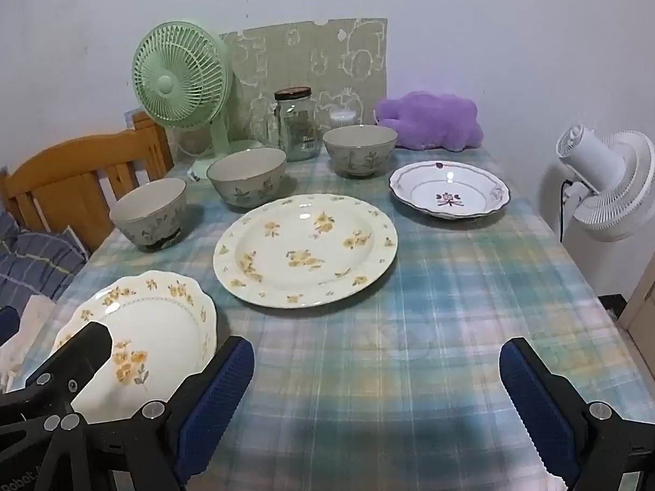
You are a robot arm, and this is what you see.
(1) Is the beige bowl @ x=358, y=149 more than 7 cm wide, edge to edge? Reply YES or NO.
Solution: YES
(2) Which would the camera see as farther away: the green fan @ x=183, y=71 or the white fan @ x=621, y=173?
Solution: The white fan
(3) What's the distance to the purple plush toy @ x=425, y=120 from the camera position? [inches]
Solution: 24.6 in
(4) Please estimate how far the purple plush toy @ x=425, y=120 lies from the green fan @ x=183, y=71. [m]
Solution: 0.463 m
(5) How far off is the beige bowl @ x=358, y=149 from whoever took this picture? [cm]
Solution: 48.3 cm
